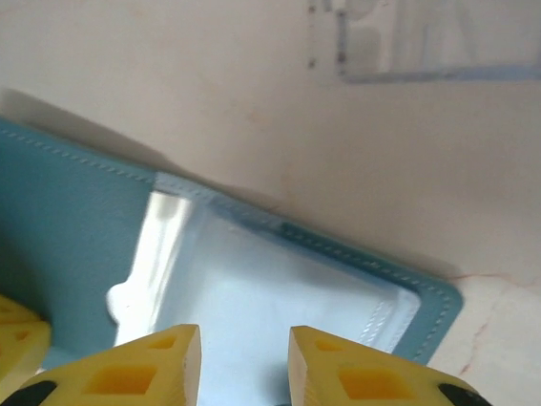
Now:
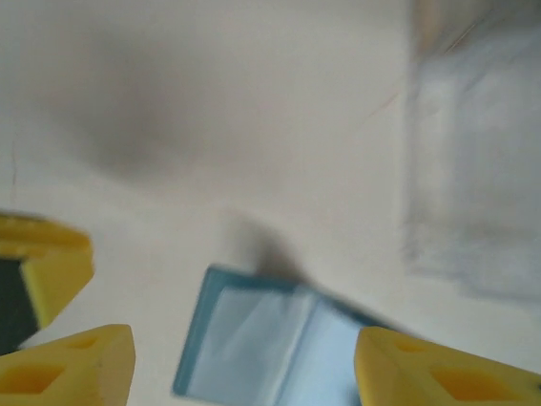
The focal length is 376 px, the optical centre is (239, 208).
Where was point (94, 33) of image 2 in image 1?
out of view
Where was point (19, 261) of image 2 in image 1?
moved
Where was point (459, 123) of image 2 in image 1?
out of view
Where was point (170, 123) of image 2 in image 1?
out of view
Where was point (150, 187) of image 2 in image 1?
out of view
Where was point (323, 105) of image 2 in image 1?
out of view
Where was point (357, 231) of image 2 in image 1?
[221, 36]
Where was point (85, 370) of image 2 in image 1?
on the gripper
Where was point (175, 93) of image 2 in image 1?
out of view
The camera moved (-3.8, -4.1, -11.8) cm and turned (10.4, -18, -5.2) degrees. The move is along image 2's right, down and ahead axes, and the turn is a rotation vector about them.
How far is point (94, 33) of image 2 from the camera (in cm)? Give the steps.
In image 1: out of view, so can't triangulate
Estimated depth: about 31.5 cm
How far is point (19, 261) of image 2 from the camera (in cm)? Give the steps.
In image 1: it moved, so can't triangulate
Estimated depth: about 16.9 cm
